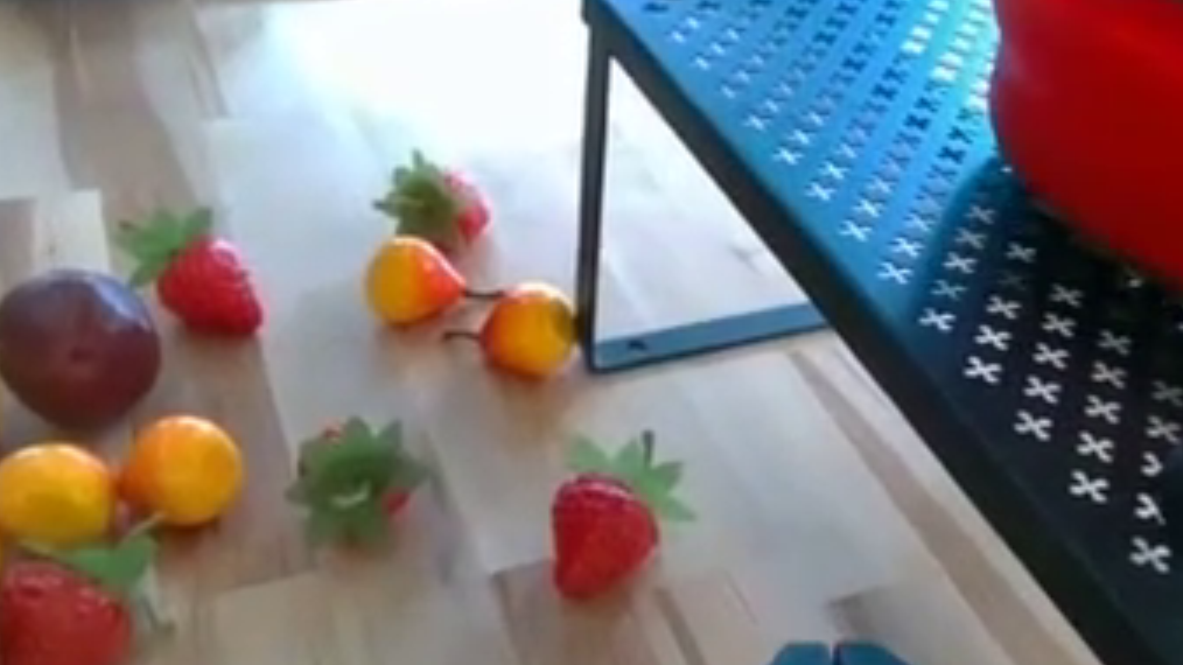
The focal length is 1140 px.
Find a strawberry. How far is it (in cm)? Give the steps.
Location: (194, 264)
Opposite edges: (170, 216), (207, 329)
Size in the image = √((207 - 170)² + (329 - 216)²) = 119 px
Physical size ≈ 4.2 cm
Depth = focal length · physical size / size in the image = 1140 · 4.2 / 119 = 40.2 cm
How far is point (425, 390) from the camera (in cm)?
39.2
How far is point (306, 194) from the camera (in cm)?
46.9
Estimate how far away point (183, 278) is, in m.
0.385
